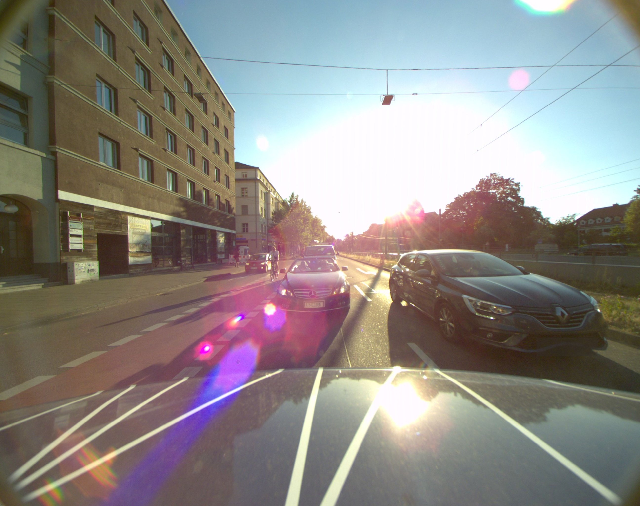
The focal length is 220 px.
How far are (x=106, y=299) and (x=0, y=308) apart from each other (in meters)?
2.39

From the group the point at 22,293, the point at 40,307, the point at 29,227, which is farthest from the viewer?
the point at 29,227

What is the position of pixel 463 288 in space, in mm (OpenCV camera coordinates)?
(2280, 525, 3598)

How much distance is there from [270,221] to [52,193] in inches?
1535

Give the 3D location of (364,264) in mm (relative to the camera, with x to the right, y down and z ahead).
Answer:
(4367, 903, 22775)

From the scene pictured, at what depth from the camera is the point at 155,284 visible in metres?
11.5

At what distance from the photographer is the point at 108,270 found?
13645mm

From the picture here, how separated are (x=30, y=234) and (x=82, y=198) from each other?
2.50 metres

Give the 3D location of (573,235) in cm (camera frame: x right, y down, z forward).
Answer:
(6279, -486, 5590)

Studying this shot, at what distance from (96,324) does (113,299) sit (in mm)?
2930

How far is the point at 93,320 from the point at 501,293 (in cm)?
930

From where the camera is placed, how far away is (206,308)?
22.6 feet

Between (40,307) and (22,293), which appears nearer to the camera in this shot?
(40,307)

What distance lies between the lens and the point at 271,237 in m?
49.0

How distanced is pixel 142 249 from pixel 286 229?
2716 cm

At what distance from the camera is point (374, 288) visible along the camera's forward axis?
30.1ft

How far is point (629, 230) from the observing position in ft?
158

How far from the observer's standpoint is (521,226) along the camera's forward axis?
171 ft

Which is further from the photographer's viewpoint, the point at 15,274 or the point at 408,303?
the point at 15,274

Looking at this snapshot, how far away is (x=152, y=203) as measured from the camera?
51.9 feet

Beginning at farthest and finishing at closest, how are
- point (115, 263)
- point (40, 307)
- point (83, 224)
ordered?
point (115, 263) > point (83, 224) > point (40, 307)

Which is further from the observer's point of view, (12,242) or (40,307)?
(12,242)

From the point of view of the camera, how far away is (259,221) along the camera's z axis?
42.7 m
